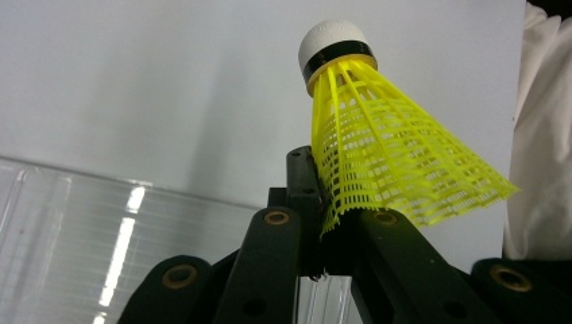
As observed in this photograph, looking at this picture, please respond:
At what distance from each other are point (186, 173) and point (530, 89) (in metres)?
0.379

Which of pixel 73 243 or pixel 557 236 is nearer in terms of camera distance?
pixel 73 243

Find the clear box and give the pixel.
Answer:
(74,228)

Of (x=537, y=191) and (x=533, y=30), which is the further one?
(x=533, y=30)

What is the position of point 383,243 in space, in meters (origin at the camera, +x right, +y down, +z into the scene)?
(0.022, 0.018, 0.065)

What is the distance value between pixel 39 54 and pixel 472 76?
397mm

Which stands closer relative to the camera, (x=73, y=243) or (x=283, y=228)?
(x=283, y=228)

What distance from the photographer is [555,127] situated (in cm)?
29.8

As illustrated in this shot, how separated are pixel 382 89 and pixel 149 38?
239 mm

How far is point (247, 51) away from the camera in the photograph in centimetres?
26.6

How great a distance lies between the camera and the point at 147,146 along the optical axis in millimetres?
245

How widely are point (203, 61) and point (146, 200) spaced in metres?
0.129

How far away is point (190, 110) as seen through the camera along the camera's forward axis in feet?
0.831

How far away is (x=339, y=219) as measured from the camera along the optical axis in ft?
0.261

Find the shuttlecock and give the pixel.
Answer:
(377, 142)

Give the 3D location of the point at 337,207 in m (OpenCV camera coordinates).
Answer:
(0.015, 0.013, 0.083)

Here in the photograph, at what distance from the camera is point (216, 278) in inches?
2.48

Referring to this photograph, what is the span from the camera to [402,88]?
0.930 feet

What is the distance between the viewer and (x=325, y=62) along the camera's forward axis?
0.092m
